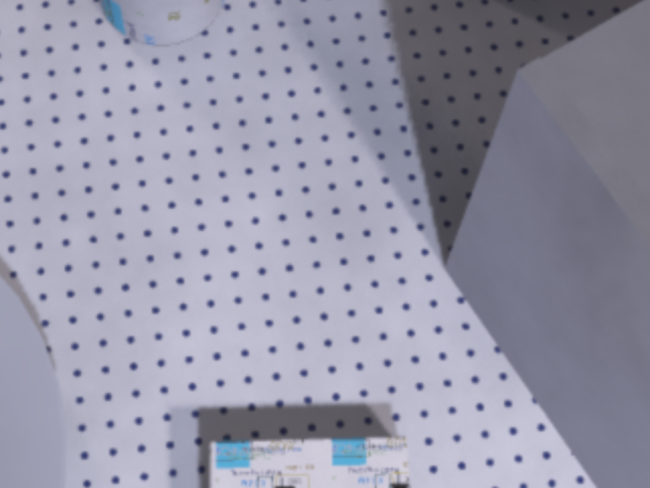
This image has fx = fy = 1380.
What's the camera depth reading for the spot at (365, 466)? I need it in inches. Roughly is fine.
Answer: 24
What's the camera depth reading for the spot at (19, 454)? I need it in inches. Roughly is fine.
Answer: 24
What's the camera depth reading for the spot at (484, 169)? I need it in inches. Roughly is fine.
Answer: 22
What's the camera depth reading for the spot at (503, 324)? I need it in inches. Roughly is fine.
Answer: 25
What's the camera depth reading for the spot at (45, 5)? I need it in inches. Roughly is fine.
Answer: 28
